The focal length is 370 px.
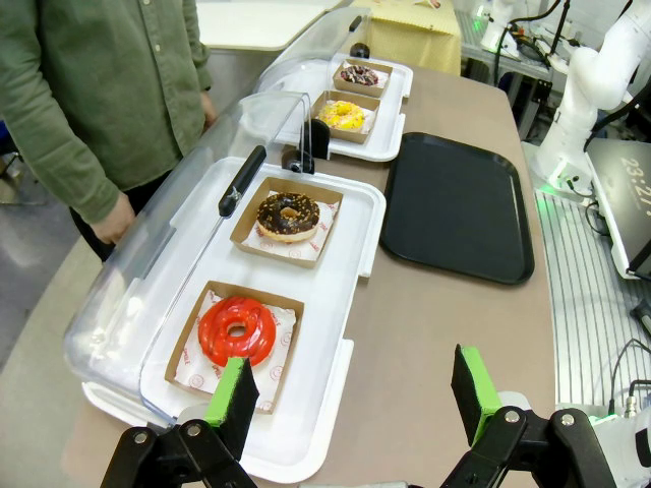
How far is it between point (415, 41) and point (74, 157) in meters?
1.38

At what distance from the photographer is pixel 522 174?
69.6cm

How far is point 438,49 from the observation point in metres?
1.33

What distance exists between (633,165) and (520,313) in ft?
2.29

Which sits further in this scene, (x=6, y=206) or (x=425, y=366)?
(x=6, y=206)

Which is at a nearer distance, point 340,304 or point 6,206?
point 340,304

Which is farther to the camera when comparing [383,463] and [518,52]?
[518,52]

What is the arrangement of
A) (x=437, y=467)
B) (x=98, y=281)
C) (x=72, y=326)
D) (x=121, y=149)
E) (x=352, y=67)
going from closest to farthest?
(x=72, y=326) → (x=98, y=281) → (x=437, y=467) → (x=121, y=149) → (x=352, y=67)

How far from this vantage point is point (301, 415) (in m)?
0.39

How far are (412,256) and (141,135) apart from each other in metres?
0.49

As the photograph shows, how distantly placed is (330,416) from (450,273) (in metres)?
0.28

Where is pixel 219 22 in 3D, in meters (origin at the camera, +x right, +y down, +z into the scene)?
(-0.420, -0.898, 1.229)

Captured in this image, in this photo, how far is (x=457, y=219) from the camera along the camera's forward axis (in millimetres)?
602

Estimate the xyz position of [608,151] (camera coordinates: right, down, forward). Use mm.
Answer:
(838, -288, 835)

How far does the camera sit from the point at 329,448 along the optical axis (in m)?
0.37

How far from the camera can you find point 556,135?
82.7cm

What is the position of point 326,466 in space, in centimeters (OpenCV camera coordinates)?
(0.1, 23.7, 35.7)

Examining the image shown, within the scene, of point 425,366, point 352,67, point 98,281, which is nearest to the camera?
point 98,281

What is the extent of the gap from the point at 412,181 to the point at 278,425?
471 millimetres

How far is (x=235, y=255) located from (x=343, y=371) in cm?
22.4

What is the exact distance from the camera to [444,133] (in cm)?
76.8

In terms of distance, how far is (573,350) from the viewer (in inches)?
24.01

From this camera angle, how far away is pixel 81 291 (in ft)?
4.68
